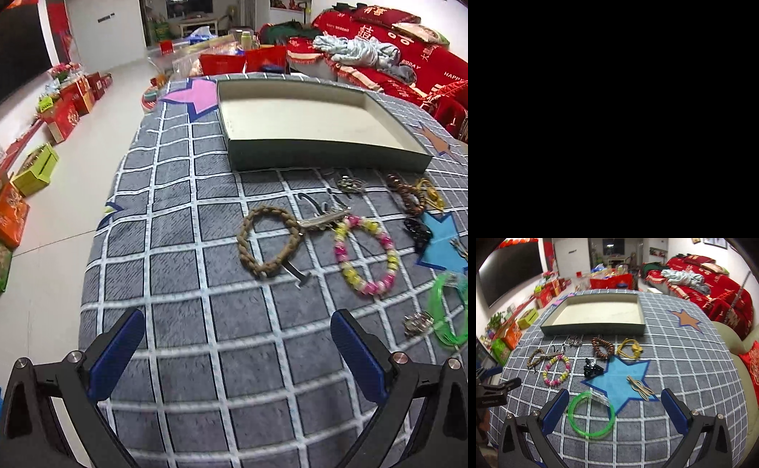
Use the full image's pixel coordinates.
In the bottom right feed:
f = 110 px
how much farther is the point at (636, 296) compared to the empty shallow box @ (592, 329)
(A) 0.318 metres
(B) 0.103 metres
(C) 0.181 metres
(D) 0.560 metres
B
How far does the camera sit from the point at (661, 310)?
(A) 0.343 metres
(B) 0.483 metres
A
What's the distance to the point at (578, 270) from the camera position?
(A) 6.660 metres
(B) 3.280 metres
B
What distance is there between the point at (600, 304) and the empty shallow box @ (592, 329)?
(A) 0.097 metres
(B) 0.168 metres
B
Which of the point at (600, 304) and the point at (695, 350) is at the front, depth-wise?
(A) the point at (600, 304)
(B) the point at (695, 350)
B
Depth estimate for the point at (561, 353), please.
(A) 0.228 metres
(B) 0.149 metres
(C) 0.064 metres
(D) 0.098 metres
A
